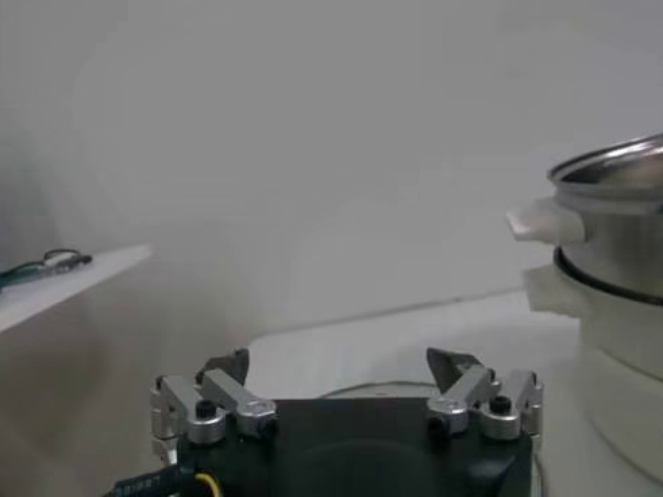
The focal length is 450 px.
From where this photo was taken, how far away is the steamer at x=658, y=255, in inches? Close to 10.5 inches.
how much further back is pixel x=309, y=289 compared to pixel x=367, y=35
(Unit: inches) Pixel x=309, y=289 is farther by 4.0 inches.
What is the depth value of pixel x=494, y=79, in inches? Roughly 25.3 inches from the viewpoint.
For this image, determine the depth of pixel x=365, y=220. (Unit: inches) I'd say 28.2 inches.
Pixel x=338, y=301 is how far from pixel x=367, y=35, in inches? About 16.4 inches, straight-line.
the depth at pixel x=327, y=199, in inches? Pixel x=327, y=199 sits about 28.1 inches away.
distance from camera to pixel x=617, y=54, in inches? The camera is 24.3 inches from pixel x=617, y=54.
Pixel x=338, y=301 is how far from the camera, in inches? 29.7 inches from the camera.
